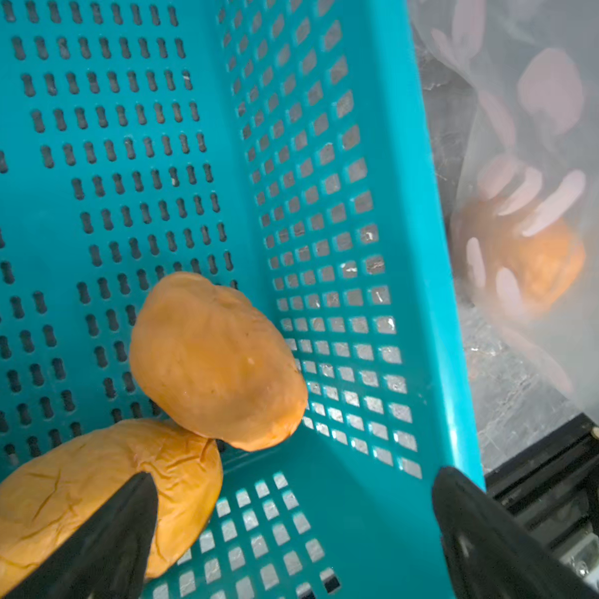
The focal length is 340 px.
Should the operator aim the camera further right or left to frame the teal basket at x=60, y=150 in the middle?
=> left
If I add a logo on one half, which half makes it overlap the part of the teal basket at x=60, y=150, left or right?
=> left
